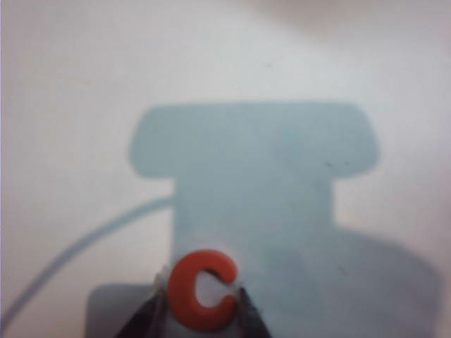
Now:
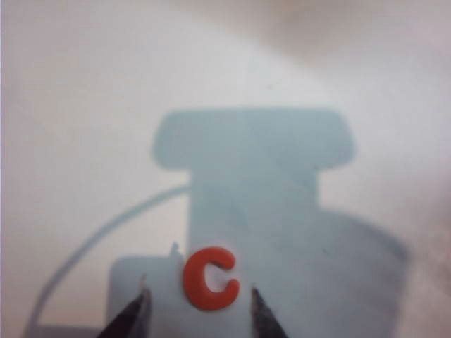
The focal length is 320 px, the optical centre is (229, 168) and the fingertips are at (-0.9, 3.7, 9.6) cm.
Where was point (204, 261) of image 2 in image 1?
[196, 269]
